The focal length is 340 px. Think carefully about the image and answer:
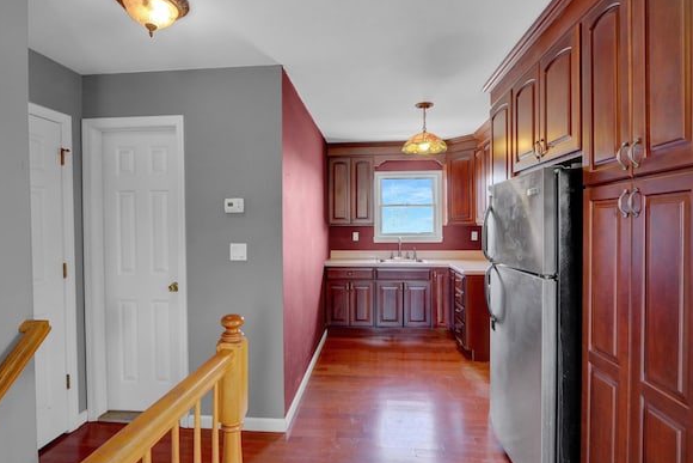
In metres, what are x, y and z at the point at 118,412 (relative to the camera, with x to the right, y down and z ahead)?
(-1.65, 1.31, 2.53)

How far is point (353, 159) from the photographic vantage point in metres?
4.52

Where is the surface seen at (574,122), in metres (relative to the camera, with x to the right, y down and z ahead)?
(1.00, -0.48, 1.48)

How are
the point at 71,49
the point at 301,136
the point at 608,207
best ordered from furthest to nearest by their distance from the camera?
the point at 301,136 → the point at 71,49 → the point at 608,207

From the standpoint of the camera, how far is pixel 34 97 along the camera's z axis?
6.76 feet

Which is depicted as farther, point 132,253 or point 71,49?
point 132,253

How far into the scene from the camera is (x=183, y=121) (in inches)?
91.6

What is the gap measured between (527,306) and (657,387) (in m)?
0.62

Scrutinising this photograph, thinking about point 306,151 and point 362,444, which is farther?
point 306,151

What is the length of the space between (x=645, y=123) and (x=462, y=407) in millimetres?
2269

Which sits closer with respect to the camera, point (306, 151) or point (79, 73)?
point (79, 73)

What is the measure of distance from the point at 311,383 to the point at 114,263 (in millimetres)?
1827

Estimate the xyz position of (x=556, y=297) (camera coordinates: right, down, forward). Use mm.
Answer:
(929, 290, 1513)

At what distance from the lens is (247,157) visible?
7.52ft

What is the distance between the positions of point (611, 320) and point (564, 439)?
2.15ft

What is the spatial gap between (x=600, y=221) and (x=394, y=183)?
3458 millimetres

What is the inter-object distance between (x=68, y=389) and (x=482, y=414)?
2.88m

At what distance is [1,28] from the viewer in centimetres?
132

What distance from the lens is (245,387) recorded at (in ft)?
4.28

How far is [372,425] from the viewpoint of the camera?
7.86 ft

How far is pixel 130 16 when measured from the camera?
1594mm

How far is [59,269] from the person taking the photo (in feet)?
7.39

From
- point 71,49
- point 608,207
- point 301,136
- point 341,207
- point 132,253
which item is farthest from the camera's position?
point 341,207
